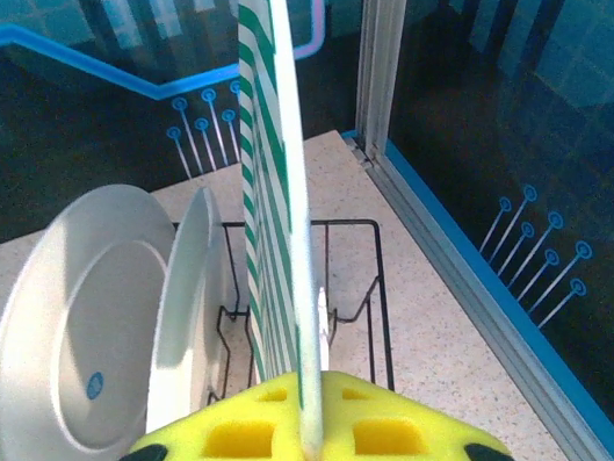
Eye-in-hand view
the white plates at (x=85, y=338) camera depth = 0.321 meters
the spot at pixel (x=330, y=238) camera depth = 0.578 meters
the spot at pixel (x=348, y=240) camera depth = 0.576 meters
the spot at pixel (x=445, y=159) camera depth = 0.569 meters
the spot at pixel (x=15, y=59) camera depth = 0.439 meters
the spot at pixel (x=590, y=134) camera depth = 0.357 meters
